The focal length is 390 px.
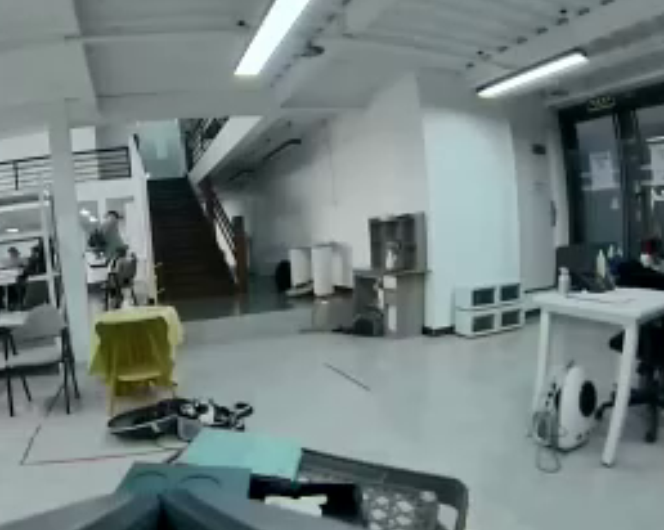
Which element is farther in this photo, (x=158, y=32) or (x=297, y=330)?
(x=297, y=330)

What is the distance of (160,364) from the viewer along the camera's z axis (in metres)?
2.51

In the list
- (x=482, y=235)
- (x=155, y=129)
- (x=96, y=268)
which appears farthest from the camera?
(x=155, y=129)

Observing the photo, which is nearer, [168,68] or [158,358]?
[158,358]

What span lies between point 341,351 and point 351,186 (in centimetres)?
256.6

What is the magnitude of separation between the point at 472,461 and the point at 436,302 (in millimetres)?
2589

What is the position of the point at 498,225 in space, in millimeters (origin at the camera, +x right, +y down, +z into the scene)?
(1971, -470, 4899)

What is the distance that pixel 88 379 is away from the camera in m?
2.90

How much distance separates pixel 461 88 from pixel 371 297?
2.65m

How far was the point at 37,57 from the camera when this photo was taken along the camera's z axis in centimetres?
235.7

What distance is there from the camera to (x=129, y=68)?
313.3 centimetres

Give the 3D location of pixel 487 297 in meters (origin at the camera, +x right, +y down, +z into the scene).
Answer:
(1.691, 0.323, 4.470)

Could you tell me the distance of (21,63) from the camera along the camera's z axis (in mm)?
2331

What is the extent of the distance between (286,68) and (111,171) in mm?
6269

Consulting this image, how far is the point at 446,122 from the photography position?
15.016ft

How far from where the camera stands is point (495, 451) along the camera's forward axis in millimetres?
2086

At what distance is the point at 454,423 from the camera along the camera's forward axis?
2.44 meters
